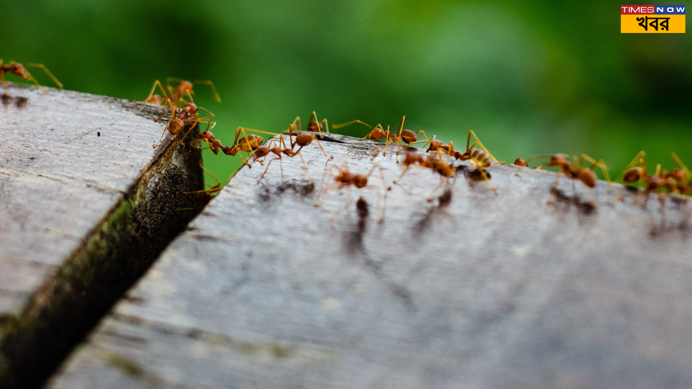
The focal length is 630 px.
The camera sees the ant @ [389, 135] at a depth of 8 cm.
